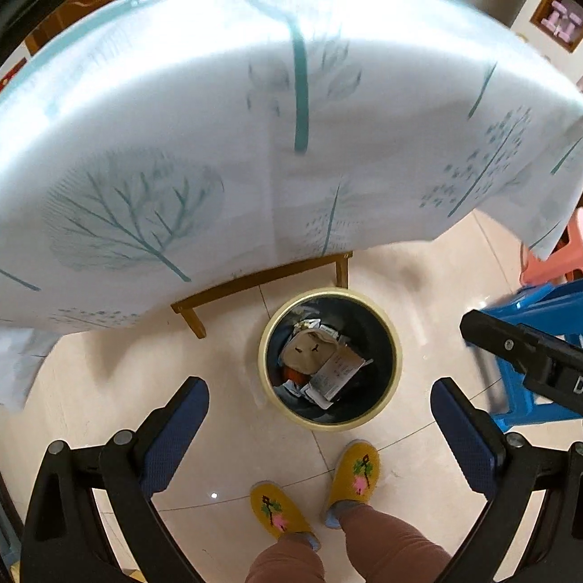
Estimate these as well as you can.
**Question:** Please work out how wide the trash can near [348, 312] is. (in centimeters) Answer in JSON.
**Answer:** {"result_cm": 23.4}

